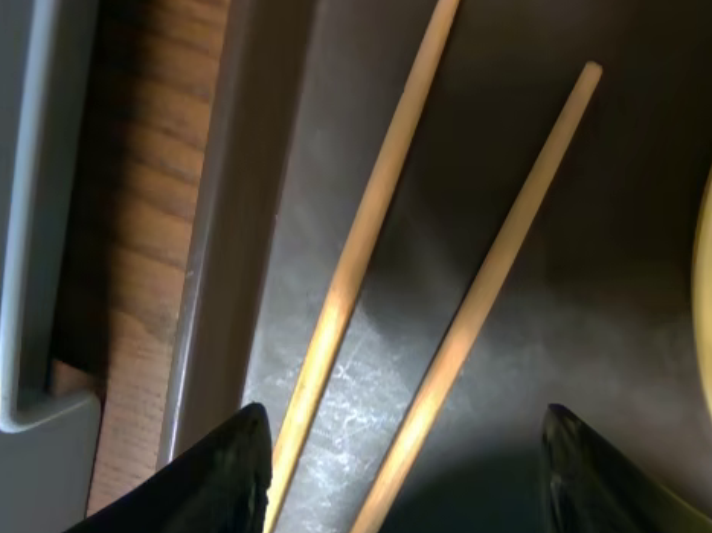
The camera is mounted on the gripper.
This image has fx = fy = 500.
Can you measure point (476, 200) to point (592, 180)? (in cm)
2.9 centimetres
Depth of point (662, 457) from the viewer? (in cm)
12.5 centimetres
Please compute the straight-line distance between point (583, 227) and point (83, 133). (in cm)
13.5 centimetres
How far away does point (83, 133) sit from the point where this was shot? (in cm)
14.1 centimetres
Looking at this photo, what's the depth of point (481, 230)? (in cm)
12.4 centimetres
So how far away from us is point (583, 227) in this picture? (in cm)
11.9 centimetres
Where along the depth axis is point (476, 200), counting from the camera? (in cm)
12.3 centimetres
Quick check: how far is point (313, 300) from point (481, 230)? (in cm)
4.8 centimetres
